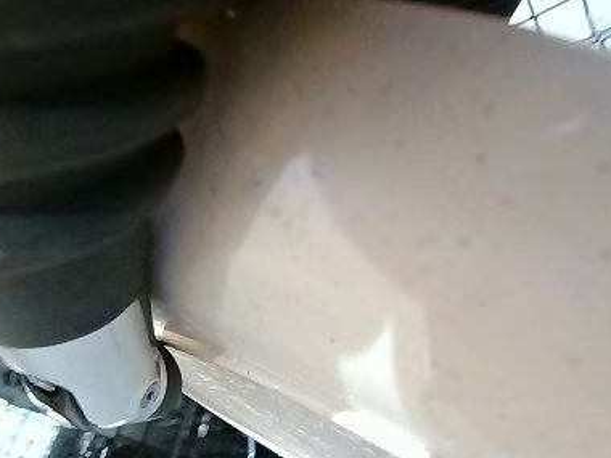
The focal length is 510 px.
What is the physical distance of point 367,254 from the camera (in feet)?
0.219

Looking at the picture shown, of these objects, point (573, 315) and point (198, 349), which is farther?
point (198, 349)

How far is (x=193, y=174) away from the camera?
0.075 meters

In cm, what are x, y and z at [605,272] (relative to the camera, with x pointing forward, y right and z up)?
(6.0, 3.3, -0.5)

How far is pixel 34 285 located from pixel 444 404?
0.056 meters

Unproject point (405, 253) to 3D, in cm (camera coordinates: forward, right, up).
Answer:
(6.5, 1.3, -0.3)

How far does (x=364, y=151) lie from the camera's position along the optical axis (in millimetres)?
65

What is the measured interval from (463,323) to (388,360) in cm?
1.2

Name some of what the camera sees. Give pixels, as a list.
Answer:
- plate (508, 283)

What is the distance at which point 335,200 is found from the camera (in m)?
0.066

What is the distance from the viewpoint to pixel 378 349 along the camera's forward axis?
0.230ft

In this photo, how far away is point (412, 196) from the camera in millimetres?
64

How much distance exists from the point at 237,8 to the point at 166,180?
0.023 meters

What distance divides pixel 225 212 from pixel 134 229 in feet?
0.045

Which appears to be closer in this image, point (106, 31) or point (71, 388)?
point (106, 31)

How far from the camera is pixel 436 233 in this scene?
0.064 metres

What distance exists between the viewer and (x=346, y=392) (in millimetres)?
74
